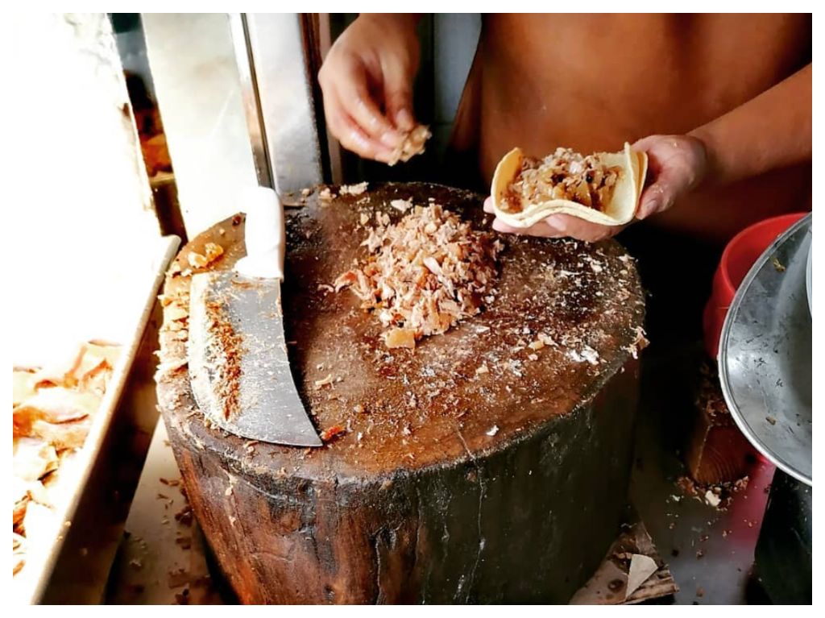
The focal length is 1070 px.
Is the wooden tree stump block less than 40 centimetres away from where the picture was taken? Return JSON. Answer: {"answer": false}
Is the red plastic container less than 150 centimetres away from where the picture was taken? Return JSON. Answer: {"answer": true}
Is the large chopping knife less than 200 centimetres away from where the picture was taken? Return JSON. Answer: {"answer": true}
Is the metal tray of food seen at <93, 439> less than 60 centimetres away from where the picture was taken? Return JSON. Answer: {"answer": false}
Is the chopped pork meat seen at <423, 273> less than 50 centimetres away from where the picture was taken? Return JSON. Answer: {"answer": false}
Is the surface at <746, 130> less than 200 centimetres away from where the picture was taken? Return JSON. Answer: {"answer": true}
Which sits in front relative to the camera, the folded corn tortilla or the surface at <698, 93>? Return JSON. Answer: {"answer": "folded corn tortilla"}
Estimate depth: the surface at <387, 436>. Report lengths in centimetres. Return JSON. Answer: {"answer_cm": 82.6}
